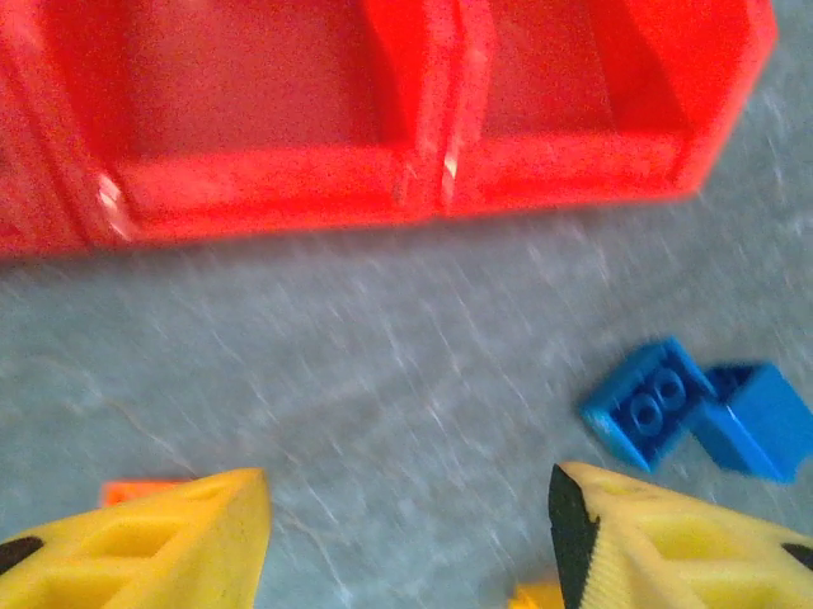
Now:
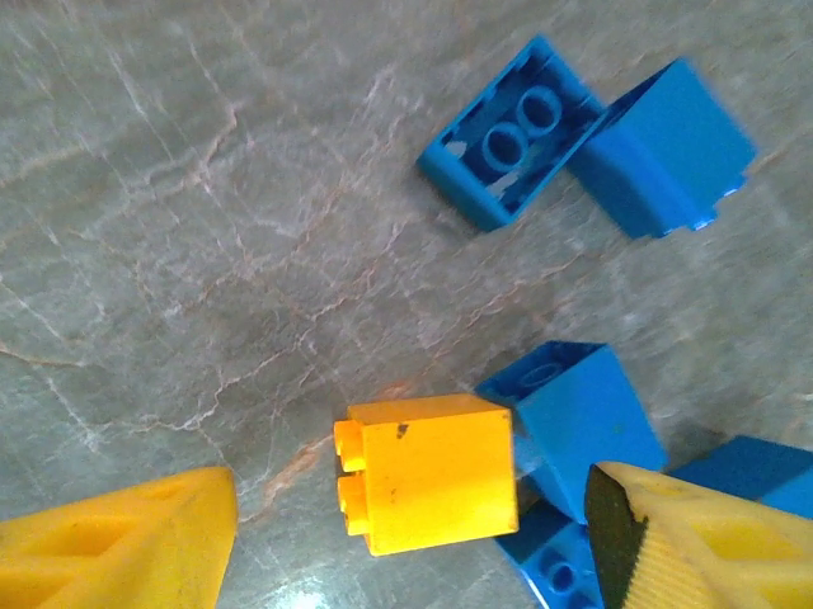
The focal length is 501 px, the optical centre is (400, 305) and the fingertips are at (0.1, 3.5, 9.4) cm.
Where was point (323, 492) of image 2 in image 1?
out of view
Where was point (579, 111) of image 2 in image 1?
[697, 390]
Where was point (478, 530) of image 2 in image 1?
out of view
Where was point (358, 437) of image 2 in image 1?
out of view
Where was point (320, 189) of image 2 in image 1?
[510, 423]
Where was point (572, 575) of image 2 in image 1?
out of view
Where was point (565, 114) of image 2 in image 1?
[687, 391]
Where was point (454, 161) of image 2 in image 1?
[606, 414]
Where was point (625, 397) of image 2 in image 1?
out of view
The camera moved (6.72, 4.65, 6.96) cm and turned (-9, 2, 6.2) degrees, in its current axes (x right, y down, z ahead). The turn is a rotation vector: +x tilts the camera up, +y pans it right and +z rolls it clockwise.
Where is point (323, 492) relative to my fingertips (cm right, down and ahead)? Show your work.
Same point in image 1: out of view, so can't triangulate
Depth ≈ 14.8 cm
Right of the camera = (x - centre x) * depth / focal length = (323 - 400) * 14.8 / 501 = -2.3 cm
Down from the camera = (y - centre y) * depth / focal length = (492 - 305) * 14.8 / 501 = 5.5 cm
From the fingertips = (right, down, depth) - fingertips = (-2.3, 5.5, 14.8) - (0.1, 3.5, 9.4) = (-2.4, 2.0, 5.4) cm
Between the fingers? no
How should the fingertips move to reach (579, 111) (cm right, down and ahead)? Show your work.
Same point in image 1: (697, 390)
Lens distortion: small
Corrected for the turn = (697, 390) rotated by (9, -2, -6.2) degrees = (674, 279)
Shift in y = 279 - 111 = 168 px
Pixels from centre = 279 - 305 = -26 px
Depth = (focal length * move down - pixels from centre * move ahead) / shift = (501 * 4.65 - (-26) * 6.96) / 168 = (2329.65 - (-180.96)) / 168 = 2510.61 / 168 = 14.9 cm
Right of the camera ≈ 5.4 cm
Down from the camera ≈ -5.9 cm
From the fingertips = (right, down, depth) - fingertips = (5.4, -5.9, 14.9) - (0.1, 3.5, 9.4) = (5.3, -9.4, 5.5) cm
Between the fingers? no
